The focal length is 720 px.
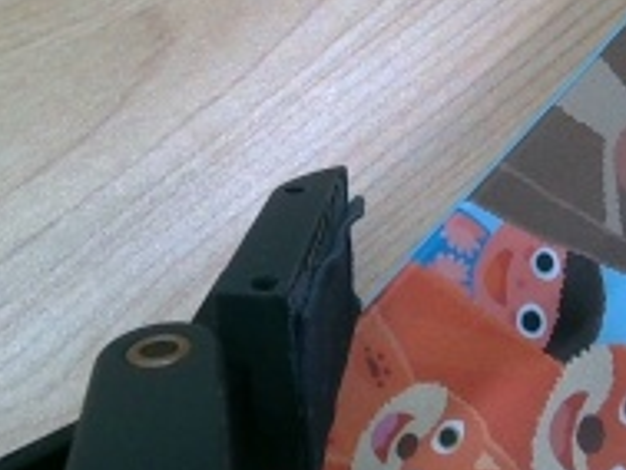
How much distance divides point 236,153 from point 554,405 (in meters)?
0.068

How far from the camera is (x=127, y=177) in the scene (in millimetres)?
125

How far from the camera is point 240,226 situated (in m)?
0.126

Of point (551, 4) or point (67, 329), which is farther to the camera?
point (551, 4)

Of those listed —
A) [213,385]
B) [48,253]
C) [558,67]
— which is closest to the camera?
[213,385]

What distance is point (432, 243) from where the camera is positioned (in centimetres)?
10.9

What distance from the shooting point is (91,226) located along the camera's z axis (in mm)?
122

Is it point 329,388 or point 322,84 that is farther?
point 322,84

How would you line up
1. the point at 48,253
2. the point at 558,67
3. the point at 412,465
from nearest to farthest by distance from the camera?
the point at 412,465 < the point at 48,253 < the point at 558,67

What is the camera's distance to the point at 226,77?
5.23 inches

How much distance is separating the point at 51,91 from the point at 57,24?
12mm

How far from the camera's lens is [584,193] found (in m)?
0.115

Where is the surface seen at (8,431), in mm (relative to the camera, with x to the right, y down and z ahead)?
(-43, 28, 113)

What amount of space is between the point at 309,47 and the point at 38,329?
6.7 centimetres

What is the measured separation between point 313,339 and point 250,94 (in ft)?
0.220

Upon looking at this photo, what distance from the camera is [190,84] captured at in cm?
13.1

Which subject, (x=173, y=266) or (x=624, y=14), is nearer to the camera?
(x=173, y=266)

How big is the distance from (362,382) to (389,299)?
1.2 cm

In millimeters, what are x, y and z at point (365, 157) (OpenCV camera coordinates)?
(10, -14, 133)

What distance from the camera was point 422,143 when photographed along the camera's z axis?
13.6 centimetres

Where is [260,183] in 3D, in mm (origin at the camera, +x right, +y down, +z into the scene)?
(-9, -9, 129)

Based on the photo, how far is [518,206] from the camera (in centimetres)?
11.2
